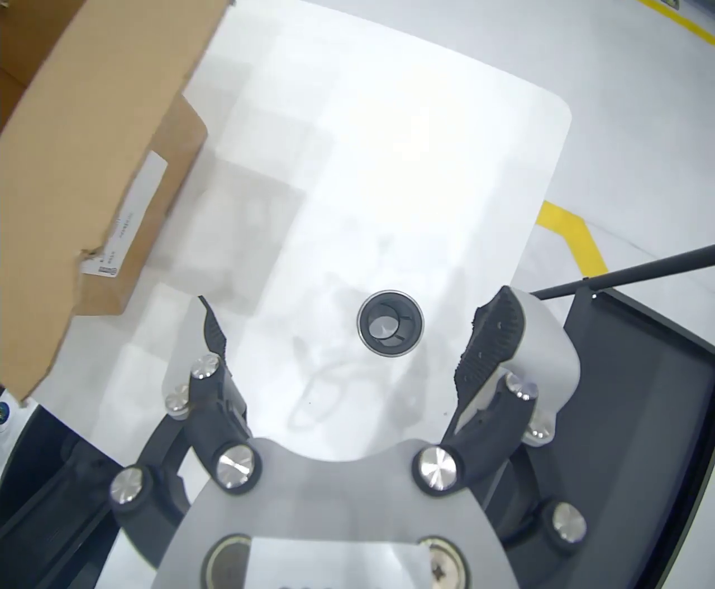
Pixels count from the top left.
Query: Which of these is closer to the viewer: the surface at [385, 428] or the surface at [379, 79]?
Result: surface at [385, 428]
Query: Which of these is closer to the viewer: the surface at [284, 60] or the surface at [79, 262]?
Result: surface at [79, 262]
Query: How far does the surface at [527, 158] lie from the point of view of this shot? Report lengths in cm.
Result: 28.3
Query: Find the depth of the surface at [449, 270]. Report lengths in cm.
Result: 27.4
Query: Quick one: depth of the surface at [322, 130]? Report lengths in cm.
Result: 30.1
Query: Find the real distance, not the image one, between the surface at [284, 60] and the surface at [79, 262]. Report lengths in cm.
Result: 33.3
